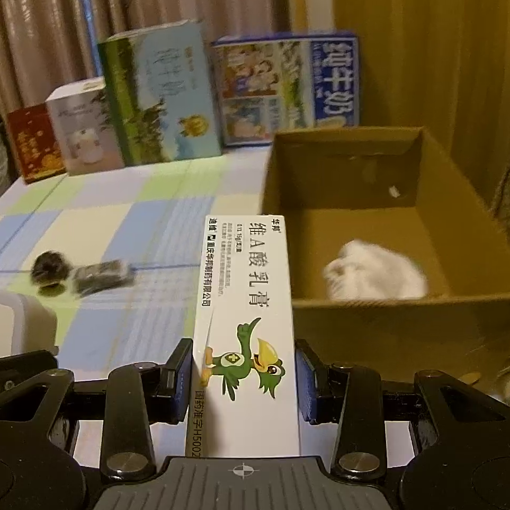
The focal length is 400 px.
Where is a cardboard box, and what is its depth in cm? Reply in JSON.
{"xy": [242, 413], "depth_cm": 11.7}
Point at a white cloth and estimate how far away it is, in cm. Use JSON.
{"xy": [365, 270], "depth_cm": 31.2}
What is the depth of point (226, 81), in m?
0.717
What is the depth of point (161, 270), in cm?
51.6
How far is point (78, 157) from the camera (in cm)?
76.6
